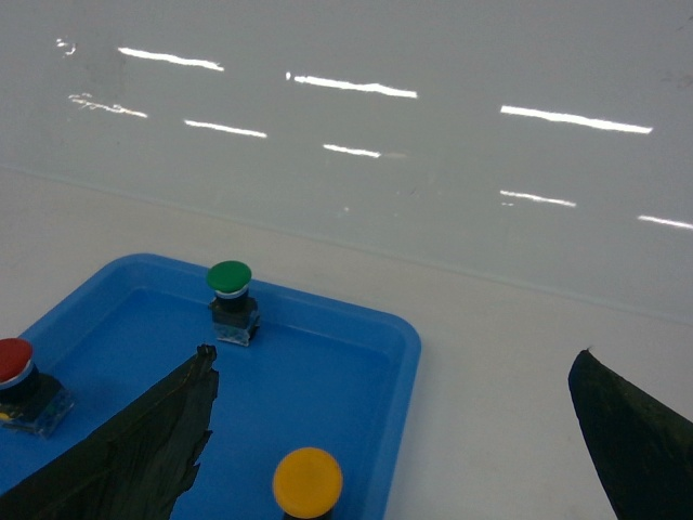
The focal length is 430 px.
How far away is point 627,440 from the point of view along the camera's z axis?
0.081 m

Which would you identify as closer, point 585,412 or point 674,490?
point 674,490

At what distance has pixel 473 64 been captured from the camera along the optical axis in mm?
470

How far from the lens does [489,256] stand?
521mm

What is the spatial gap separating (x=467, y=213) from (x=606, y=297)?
0.190m

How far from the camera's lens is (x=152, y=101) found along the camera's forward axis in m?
0.578

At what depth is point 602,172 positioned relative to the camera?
469mm

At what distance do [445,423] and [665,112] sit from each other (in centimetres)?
39.0

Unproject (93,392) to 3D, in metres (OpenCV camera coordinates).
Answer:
(-0.215, 0.102, 0.358)

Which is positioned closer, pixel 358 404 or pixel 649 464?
pixel 649 464

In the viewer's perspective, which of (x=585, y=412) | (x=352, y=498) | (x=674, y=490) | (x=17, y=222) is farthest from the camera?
(x=17, y=222)

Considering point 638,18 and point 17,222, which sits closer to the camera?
point 638,18

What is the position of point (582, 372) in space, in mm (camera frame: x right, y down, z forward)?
(50, 22, 94)

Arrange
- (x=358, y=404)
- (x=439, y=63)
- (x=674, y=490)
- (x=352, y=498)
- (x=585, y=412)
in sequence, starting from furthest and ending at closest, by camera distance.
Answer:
(x=439, y=63)
(x=358, y=404)
(x=352, y=498)
(x=585, y=412)
(x=674, y=490)

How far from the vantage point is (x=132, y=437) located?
0.072 meters

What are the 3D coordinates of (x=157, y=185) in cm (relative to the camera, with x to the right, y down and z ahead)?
(-27.5, -12.0, 60.9)

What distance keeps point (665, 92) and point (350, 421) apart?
17.80 inches

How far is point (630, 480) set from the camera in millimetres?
80

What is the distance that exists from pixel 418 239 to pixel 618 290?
0.784 ft

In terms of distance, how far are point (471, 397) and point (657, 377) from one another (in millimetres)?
192

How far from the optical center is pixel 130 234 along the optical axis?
1.776ft

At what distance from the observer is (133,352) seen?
39.3 centimetres

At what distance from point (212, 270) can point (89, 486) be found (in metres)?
0.321
